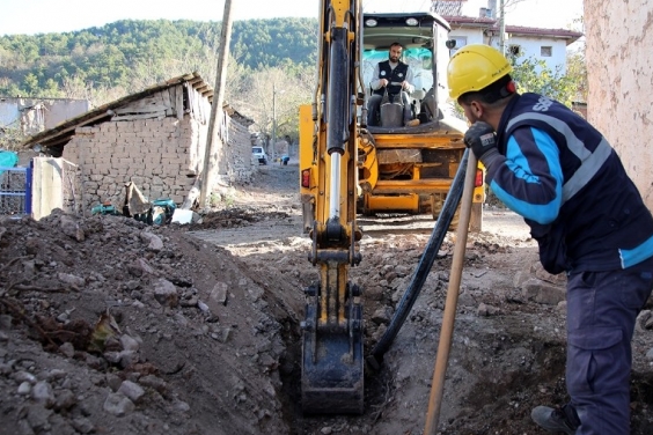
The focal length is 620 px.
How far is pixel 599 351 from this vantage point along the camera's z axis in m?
2.21

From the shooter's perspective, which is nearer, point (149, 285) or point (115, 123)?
point (149, 285)

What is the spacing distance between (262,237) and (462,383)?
6409 mm

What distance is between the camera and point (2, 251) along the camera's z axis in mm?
3093

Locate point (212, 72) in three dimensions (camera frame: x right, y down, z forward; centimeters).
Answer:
(-715, -915, 3946)

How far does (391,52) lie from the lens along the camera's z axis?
8117mm

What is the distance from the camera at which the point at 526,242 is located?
8.21 m

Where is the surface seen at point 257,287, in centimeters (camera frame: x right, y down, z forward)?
(-47, 48, 425)

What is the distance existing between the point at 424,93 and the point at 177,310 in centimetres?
600

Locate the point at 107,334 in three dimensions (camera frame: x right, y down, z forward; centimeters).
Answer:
(-99, 53, 285)

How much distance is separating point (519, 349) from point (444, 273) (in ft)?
4.42

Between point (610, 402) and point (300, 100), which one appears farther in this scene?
point (300, 100)

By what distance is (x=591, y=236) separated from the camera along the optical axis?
2.31 metres

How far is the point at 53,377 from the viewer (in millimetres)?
2300

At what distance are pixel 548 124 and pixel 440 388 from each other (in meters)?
1.13

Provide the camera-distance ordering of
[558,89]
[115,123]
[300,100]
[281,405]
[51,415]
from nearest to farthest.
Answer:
[51,415] → [281,405] → [115,123] → [558,89] → [300,100]

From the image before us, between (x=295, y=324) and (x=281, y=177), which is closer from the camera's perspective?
(x=295, y=324)

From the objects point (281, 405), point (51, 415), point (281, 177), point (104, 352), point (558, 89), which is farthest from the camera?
point (281, 177)

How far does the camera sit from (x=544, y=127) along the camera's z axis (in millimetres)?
2242

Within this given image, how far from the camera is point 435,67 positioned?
27.5ft

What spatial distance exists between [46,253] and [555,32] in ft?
108

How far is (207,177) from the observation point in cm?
1453

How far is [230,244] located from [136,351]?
5.93 metres
